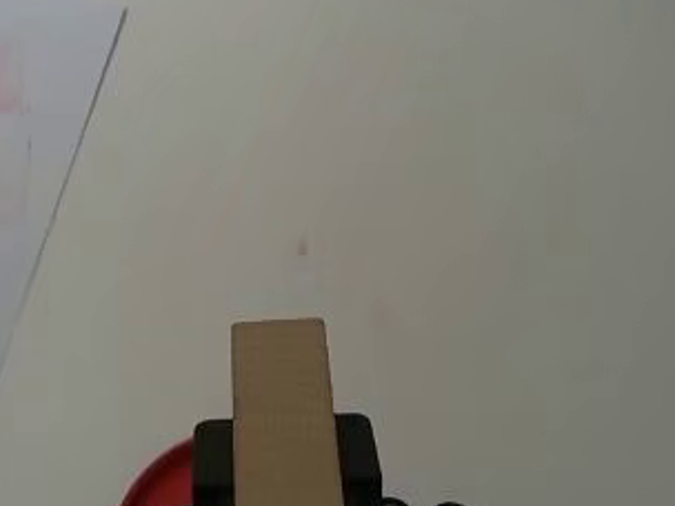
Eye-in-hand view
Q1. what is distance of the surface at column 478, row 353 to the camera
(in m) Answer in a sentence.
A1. From the viewpoint of this photo, the surface at column 478, row 353 is 0.257 m away.

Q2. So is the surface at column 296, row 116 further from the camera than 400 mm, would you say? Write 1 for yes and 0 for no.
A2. 0

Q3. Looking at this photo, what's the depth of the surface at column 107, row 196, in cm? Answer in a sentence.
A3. The distance from the camera to the surface at column 107, row 196 is 27.1 cm.

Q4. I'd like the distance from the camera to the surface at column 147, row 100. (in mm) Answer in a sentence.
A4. The surface at column 147, row 100 lies at roughly 297 mm from the camera.

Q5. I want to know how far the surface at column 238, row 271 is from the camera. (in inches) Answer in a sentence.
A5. Measured from the camera, the surface at column 238, row 271 is 10.3 in away.

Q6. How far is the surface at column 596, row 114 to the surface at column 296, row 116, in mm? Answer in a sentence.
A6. distance from the surface at column 596, row 114 to the surface at column 296, row 116 is roughly 110 mm

